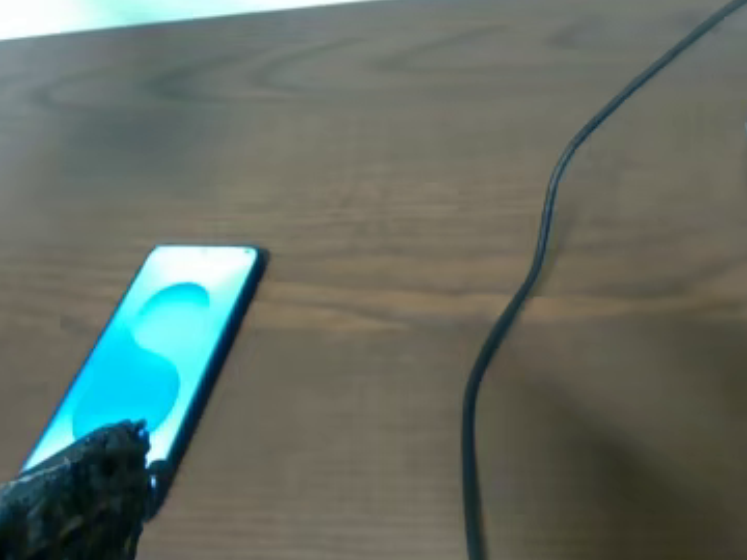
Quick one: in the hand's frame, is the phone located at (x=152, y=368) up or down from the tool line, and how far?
down: 5.5 inches
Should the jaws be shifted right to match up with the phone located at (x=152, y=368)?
no
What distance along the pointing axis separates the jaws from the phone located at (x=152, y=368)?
roughly 8.1 inches
